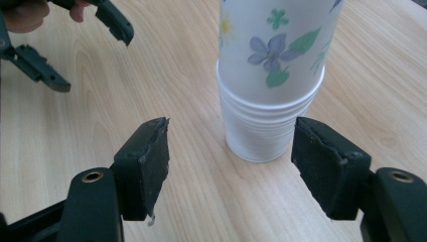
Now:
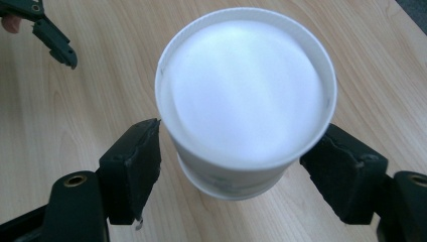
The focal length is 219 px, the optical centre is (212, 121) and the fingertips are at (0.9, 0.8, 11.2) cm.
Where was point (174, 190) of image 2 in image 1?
[207, 162]
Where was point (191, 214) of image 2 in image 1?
[227, 184]
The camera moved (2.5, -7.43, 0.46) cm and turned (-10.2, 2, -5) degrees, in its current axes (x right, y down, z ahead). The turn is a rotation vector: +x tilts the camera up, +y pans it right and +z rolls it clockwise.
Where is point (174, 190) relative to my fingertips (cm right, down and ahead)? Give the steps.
Match in image 1: (207, 162)
Lens distortion: small
With the camera's turn undone = (207, 162) rotated by (10.2, -2, 5) degrees = (198, 122)
Shift in y = 122 - 190 = -68 px
Pixels from centre = 122 - 121 = 1 px
Depth = (focal length * move down - pixels from centre * move ahead) / shift = (219 * (-7.43) - 1 * 0.46) / (-68) = (-1627.17 - 0.46) / (-68) = -1627.63 / (-68) = 23.9 cm
Right of the camera = (x - centre x) * depth / focal length = (174 - 212) * 23.9 / 219 = -4.1 cm
Down from the camera = (y - centre y) * depth / focal length = (190 - 121) * 23.9 / 219 = 7.5 cm
Offset = (right, down, depth) - fingertips = (-4.1, 7.5, 23.9) - (0.9, 0.8, 11.2) = (-5.0, 6.7, 12.7) cm
Would closing now pinch that exact spot? no
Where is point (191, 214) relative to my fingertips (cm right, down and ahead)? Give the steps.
Match in image 1: (227, 184)
Lens distortion: small
With the camera's turn undone = (227, 184) rotated by (10.2, -2, 5) degrees = (215, 144)
Shift in y = 144 - 214 = -70 px
Pixels from centre = 144 - 121 = 23 px
Depth = (focal length * move down - pixels from centre * move ahead) / shift = (219 * (-7.43) - 23 * 0.46) / (-70) = (-1627.17 - 10.58) / (-70) = -1637.75 / (-70) = 23.4 cm
Right of the camera = (x - centre x) * depth / focal length = (191 - 212) * 23.4 / 219 = -2.2 cm
Down from the camera = (y - centre y) * depth / focal length = (214 - 121) * 23.4 / 219 = 9.9 cm
Offset = (right, down, depth) - fingertips = (-2.2, 9.9, 23.4) - (0.9, 0.8, 11.2) = (-3.1, 9.1, 12.2) cm
Would closing now pinch that exact spot? no
